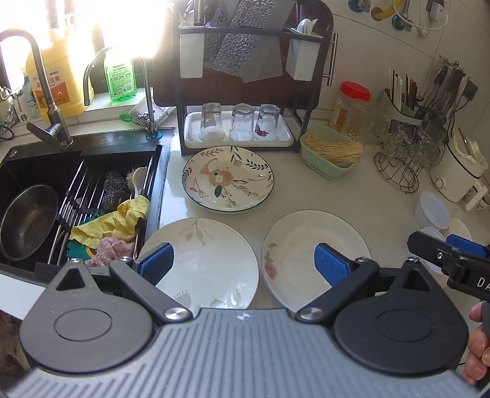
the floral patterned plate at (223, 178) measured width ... 18.4 cm
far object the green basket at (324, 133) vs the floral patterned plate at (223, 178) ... the green basket
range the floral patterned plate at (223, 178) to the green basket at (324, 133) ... 29.0 cm
